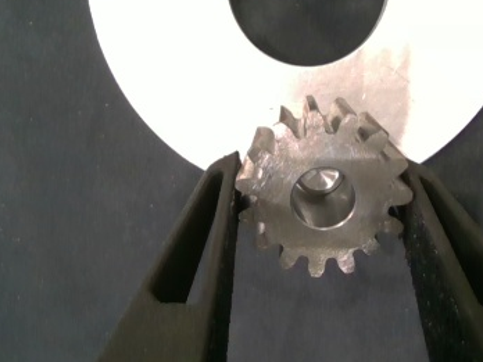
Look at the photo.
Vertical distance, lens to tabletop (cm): 16.1
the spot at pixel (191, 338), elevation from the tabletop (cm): 10.0
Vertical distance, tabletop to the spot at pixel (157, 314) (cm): 9.6
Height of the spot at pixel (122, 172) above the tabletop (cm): 0.0
